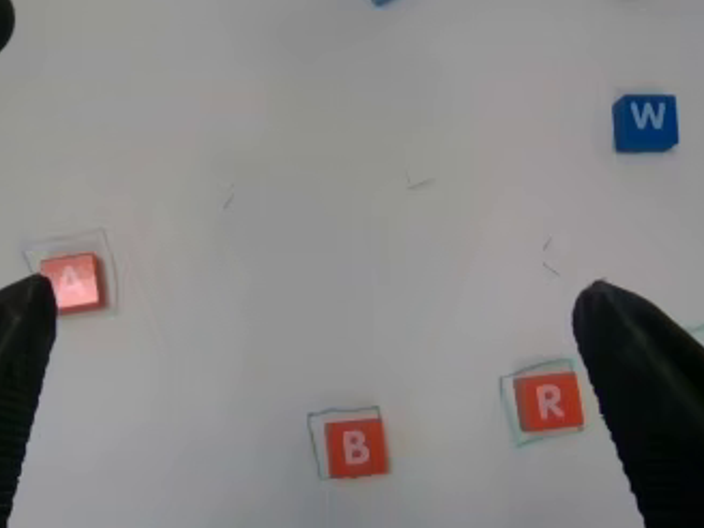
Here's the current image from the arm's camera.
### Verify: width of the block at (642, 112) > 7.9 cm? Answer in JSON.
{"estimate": false}

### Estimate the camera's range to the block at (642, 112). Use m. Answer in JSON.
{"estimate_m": 0.392}

